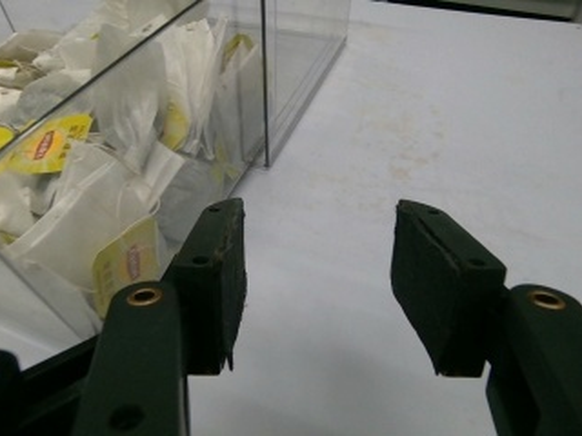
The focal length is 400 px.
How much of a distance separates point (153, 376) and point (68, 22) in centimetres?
26.6

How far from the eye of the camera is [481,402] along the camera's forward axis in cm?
14.4

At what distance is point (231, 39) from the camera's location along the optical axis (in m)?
0.176

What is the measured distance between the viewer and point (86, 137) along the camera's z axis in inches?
5.79

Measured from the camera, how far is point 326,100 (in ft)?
0.924

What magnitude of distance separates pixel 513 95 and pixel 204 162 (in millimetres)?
240

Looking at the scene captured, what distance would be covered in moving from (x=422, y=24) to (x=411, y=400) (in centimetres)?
35.4

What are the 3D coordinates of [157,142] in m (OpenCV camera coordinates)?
(-0.053, -0.030, 0.157)

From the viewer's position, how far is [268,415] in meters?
0.140

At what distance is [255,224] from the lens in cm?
20.1

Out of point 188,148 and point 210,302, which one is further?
point 188,148

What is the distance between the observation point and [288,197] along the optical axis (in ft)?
0.704

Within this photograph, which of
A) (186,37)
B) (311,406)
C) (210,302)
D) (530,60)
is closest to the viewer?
(210,302)

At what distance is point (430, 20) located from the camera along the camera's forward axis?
38.5 centimetres

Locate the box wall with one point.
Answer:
(293, 73)

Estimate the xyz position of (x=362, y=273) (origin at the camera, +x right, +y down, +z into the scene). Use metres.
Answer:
(0.033, 0.025, 0.182)

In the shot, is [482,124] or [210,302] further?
[482,124]

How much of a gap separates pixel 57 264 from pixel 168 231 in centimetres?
5.3
